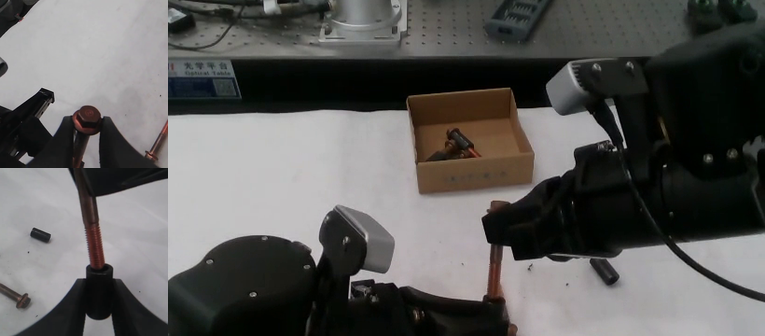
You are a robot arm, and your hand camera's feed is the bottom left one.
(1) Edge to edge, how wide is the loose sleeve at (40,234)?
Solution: 0.019 m.
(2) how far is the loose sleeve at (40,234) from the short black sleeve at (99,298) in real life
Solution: 0.252 m.
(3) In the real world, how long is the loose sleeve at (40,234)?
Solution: 0.036 m.
